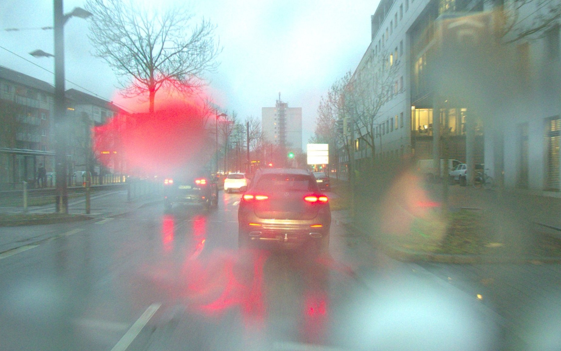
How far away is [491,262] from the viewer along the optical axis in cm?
818

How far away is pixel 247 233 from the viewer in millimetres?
8868

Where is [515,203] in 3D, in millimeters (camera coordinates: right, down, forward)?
(8503, 965, 17640)

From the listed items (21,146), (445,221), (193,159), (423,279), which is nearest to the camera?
(423,279)

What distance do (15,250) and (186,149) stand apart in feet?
32.2

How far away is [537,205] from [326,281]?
11.0 metres

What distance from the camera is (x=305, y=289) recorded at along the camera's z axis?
28.9 ft

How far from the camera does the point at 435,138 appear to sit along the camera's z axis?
40.8m

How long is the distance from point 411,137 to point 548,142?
1070 inches

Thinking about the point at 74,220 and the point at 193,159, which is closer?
the point at 74,220

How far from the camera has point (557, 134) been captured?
20.4 meters

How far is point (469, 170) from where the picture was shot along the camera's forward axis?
35407 mm

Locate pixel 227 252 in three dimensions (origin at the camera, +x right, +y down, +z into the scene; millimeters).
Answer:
(-948, 1312, 8829)

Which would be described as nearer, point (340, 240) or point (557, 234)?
point (340, 240)

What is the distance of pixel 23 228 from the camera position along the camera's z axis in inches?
520

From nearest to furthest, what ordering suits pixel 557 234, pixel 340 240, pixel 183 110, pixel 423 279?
pixel 423 279 < pixel 340 240 < pixel 557 234 < pixel 183 110

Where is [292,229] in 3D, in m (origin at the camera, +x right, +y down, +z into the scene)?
(0.22, 0.93, 8.92)

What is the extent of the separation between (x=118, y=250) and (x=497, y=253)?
7.01 metres

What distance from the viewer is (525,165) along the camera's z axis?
23383mm

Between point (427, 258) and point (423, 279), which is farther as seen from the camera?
point (427, 258)

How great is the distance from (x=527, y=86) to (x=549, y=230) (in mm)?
13790

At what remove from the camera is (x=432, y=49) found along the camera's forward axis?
30.6 ft

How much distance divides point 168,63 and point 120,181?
31.7 m
